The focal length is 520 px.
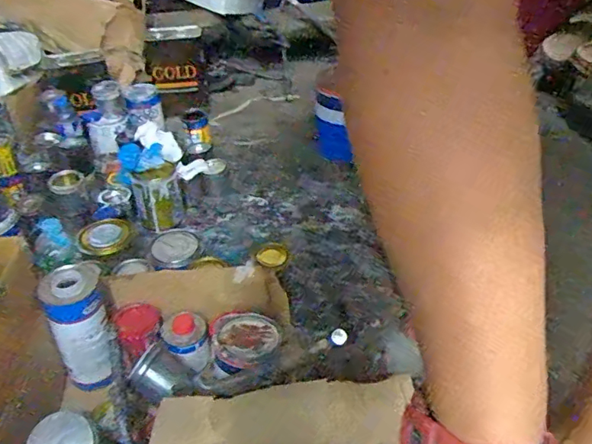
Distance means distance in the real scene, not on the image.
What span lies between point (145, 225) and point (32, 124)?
15.55 inches

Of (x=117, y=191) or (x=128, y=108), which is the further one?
(x=128, y=108)

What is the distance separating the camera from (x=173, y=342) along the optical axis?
31.69 inches

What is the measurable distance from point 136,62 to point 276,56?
458 mm

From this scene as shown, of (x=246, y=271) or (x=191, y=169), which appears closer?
(x=246, y=271)

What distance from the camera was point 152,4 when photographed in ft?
5.069

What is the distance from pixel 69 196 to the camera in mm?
1104

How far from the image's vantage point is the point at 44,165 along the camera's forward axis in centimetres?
115.0

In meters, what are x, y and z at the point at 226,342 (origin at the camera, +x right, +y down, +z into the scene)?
(-0.098, 0.171, 0.731)

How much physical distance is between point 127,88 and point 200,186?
43.7cm

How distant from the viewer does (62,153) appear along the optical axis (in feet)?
3.918

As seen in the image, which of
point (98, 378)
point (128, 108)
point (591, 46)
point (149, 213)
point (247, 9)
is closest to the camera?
point (591, 46)

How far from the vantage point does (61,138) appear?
122.5 cm

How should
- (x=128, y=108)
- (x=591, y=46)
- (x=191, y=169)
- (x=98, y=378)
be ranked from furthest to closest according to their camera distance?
(x=128, y=108)
(x=191, y=169)
(x=98, y=378)
(x=591, y=46)

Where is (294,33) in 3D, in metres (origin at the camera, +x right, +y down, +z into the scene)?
(-0.005, -0.625, 1.719)

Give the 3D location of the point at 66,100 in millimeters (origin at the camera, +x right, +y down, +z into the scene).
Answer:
(-578, -307, 1282)

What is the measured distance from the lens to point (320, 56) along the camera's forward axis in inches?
68.15

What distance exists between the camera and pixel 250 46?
5.517 feet

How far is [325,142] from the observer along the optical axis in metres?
1.370

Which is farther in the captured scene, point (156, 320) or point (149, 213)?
point (149, 213)

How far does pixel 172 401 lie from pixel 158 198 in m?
0.562

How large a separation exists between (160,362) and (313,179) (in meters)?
0.673

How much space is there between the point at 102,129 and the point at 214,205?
0.368m
